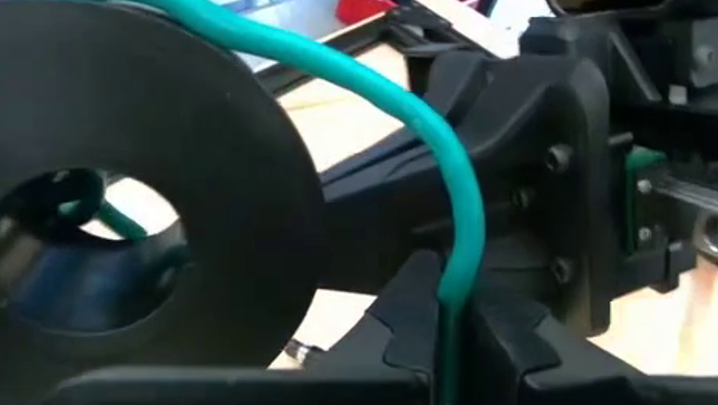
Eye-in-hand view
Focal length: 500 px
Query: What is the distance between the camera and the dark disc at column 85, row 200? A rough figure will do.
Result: 0.08 meters
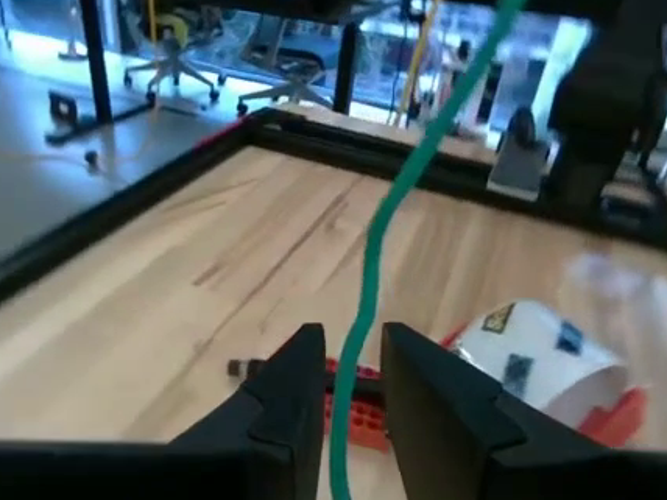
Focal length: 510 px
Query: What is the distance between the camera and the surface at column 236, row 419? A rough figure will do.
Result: 0.06 meters
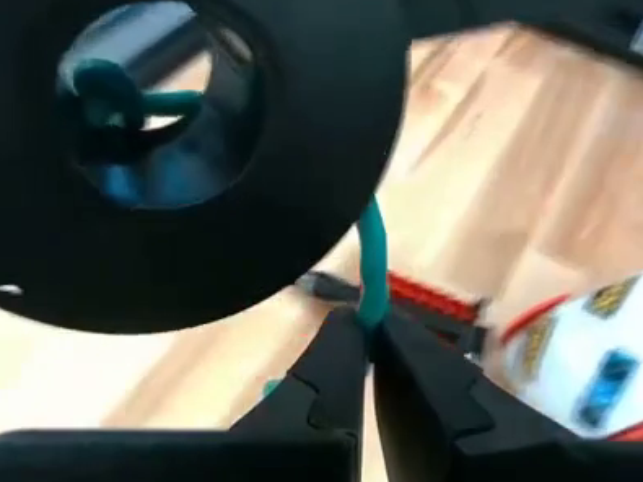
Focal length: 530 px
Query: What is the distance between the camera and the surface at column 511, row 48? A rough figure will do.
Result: 0.43 meters
